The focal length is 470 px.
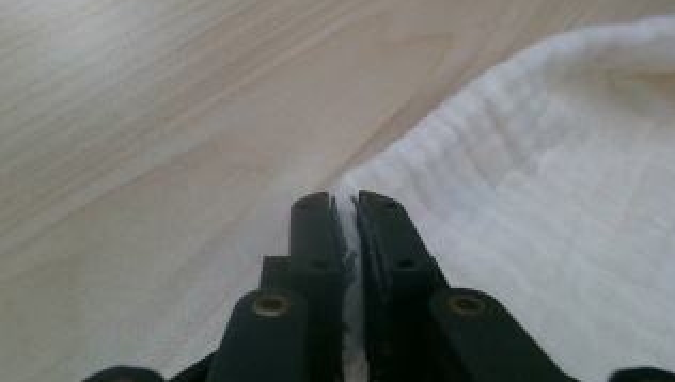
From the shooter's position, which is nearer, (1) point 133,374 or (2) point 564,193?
(1) point 133,374

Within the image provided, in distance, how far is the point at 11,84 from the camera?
0.418 ft

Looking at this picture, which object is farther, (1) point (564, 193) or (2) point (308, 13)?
(2) point (308, 13)

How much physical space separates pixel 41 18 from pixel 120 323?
0.342 feet

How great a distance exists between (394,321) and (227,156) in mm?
72

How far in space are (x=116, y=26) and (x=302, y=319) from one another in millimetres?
124

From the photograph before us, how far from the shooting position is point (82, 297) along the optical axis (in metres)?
0.103

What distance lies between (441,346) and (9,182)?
113 mm

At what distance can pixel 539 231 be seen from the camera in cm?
11.3

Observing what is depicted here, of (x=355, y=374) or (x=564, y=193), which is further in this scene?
(x=564, y=193)

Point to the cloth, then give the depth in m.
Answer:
(584, 193), 0.125 m

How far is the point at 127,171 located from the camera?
120mm

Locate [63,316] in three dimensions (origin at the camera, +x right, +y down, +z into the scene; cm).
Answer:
(-6.3, 2.9, 10.0)

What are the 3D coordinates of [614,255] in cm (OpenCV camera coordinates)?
(6.3, 1.5, 11.1)

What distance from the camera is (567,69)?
0.521ft

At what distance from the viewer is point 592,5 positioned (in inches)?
7.28

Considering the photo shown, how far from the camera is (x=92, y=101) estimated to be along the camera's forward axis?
0.129 m

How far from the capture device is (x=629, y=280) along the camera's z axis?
10.7 centimetres
